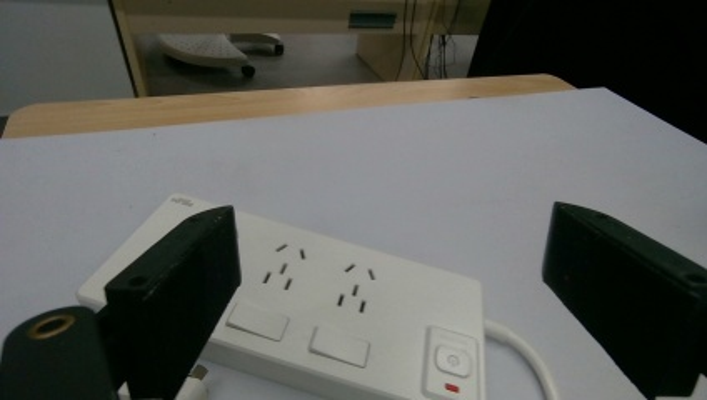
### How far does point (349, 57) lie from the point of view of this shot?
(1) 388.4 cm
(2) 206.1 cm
2

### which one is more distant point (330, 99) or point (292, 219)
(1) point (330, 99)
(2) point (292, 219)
1

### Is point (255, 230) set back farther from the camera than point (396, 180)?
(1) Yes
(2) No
2

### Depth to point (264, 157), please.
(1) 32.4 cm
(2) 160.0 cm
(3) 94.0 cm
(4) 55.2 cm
1

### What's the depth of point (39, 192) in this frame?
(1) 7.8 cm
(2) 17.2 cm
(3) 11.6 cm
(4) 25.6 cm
4

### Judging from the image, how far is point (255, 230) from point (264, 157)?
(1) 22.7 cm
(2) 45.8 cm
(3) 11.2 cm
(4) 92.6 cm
3

